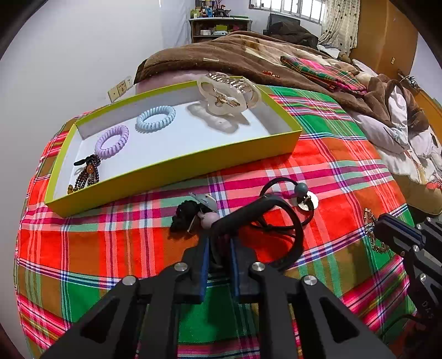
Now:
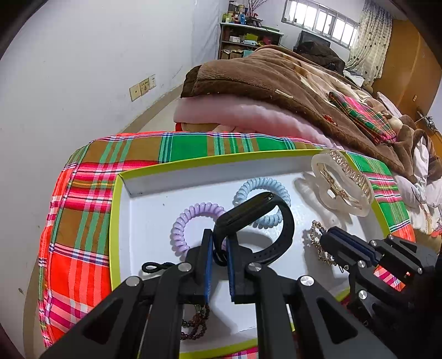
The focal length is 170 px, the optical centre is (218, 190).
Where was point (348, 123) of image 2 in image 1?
[294, 76]
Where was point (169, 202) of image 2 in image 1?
[101, 134]
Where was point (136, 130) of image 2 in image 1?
hidden
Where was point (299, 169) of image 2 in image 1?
[198, 99]
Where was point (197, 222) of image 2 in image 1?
[112, 138]
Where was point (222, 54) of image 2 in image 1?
hidden
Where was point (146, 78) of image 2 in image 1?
[122, 80]
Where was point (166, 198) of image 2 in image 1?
[100, 133]
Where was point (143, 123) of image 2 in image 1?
hidden
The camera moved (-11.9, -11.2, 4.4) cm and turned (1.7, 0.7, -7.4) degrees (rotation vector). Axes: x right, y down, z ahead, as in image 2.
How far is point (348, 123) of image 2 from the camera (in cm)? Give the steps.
Same point in image 1: (294, 76)
Lens distortion: too large to triangulate
Estimated depth ≈ 38.7 cm
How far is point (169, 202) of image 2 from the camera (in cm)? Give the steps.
Same point in image 1: (101, 134)
Lens distortion: too large to triangulate
Estimated depth ≈ 15.8 cm
